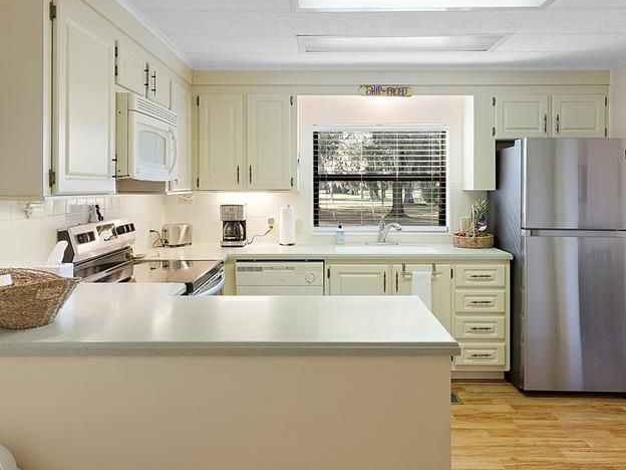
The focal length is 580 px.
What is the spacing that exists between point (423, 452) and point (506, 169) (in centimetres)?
288

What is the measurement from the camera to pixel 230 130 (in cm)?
438

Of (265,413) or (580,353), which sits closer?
(265,413)

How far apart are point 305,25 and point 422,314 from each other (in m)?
1.77

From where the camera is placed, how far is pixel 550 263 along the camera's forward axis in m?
3.93

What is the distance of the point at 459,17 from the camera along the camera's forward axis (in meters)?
2.92

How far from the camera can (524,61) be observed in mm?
4044

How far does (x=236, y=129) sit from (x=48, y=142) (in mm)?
2404

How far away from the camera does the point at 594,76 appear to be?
167 inches

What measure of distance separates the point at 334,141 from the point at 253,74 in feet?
2.93

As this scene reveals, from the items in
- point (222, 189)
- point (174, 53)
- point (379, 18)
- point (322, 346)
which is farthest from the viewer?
point (222, 189)

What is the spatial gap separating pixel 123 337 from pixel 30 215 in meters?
1.08

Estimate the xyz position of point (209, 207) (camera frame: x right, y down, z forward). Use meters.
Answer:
(-0.85, -0.23, 4.71)

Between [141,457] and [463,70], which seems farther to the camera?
[463,70]

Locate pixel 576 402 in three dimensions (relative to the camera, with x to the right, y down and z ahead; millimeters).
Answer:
(1759, 1108, 3916)

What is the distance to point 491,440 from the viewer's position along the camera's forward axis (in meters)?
3.33

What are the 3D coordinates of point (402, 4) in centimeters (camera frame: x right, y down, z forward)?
(44, -113, 276)

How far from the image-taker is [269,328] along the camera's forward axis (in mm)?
2011

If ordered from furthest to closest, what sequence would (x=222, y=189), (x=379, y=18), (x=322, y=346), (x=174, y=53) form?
(x=222, y=189) > (x=174, y=53) > (x=379, y=18) > (x=322, y=346)

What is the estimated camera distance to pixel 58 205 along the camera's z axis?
291cm

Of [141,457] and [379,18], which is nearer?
[141,457]

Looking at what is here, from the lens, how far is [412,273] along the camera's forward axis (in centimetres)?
418

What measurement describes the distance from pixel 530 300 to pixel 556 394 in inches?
26.4
